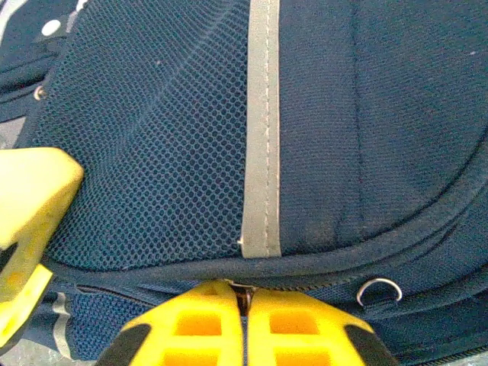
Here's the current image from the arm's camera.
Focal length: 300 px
How far must the fingertips go to be at the bag at x=284, y=145?
Options: 123mm | 29mm | 47mm | 76mm
47mm
